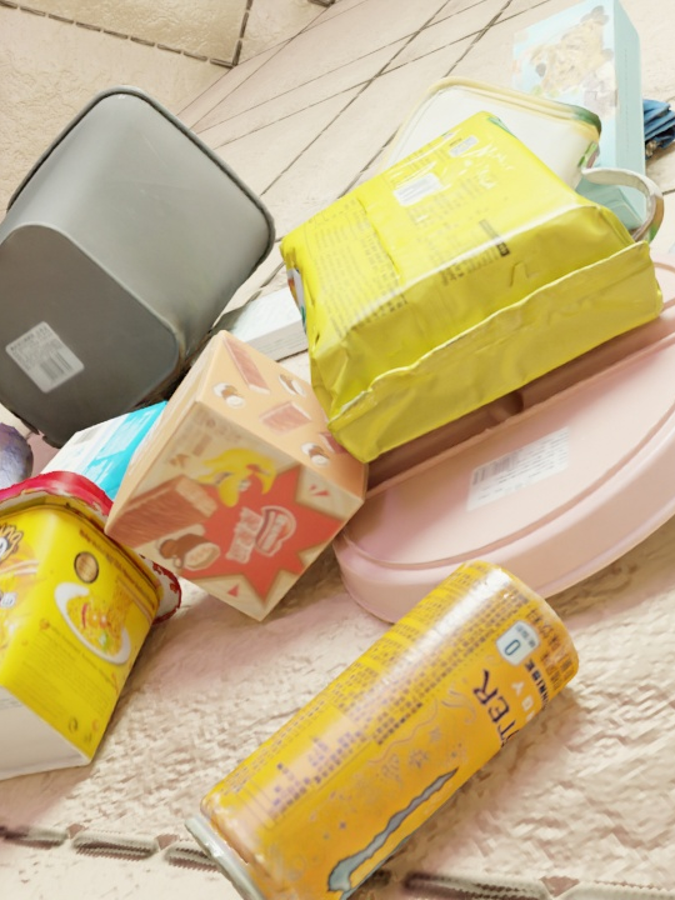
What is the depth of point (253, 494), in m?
0.537
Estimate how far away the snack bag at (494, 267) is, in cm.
58.6
